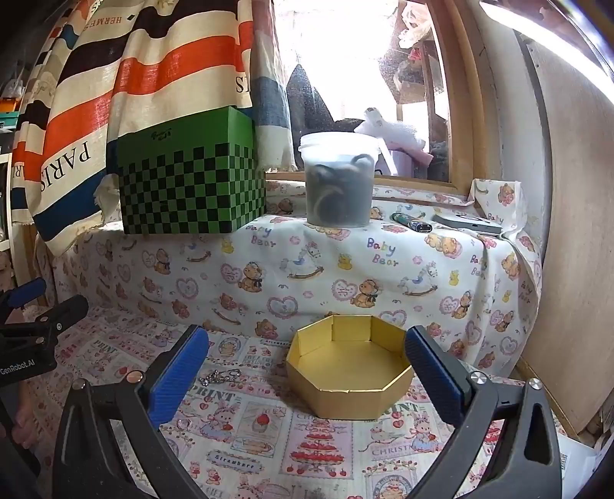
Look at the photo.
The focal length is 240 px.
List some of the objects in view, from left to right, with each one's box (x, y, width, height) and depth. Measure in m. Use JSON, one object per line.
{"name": "green checkered box", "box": [117, 107, 148, 127], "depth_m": 0.215}
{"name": "silver metal chain", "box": [198, 369, 43, 18], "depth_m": 0.217}
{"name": "gold octagonal box", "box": [286, 315, 128, 105], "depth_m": 0.237}
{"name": "white plastic bucket", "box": [299, 132, 81, 96], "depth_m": 0.236}
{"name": "grey flat electronic device", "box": [433, 213, 69, 23], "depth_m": 0.252}

